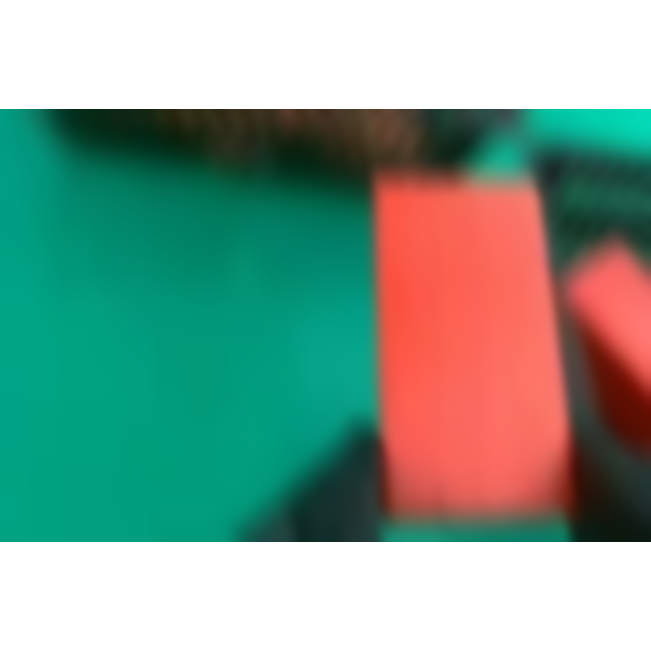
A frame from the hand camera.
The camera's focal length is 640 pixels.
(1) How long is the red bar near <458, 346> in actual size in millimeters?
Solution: 57
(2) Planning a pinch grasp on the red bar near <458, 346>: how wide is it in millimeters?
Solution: 29
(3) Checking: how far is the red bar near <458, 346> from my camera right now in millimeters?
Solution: 102
